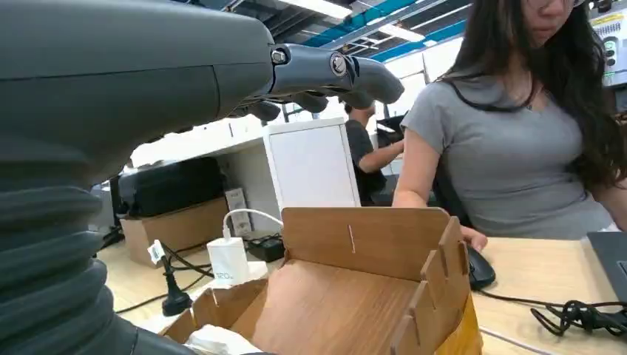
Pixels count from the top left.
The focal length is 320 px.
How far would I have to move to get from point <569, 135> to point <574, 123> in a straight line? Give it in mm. 30 mm
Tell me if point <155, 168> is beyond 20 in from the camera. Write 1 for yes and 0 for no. 1
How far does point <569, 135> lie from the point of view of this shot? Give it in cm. 60.1 cm
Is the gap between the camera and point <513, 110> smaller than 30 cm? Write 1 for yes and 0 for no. 0
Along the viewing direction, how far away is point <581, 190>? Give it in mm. 640 mm
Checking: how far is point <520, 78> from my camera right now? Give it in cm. 61.0 cm
